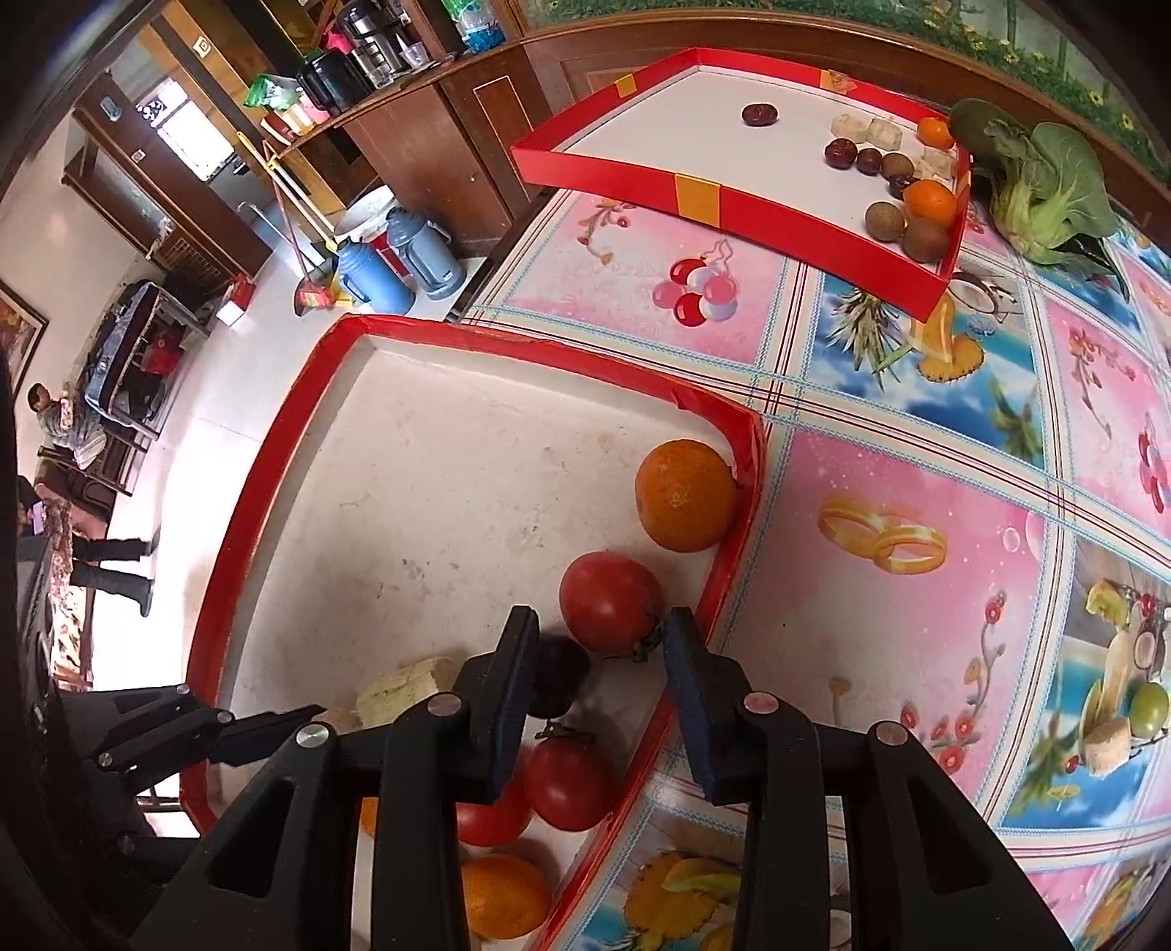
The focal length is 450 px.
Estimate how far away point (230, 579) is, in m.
0.16
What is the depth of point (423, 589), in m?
0.17
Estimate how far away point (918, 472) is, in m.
0.14
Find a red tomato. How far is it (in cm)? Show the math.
Pixel: (612, 599)
Endpoints: (567, 568), (647, 633)
Apparent size = √((647 − 567)² + (633 − 568)²) = 103 px
True size ≈ 3.1 cm
Depth = focal length × true size / apparent size = 450 × 3.1 / 103 = 13.5 cm
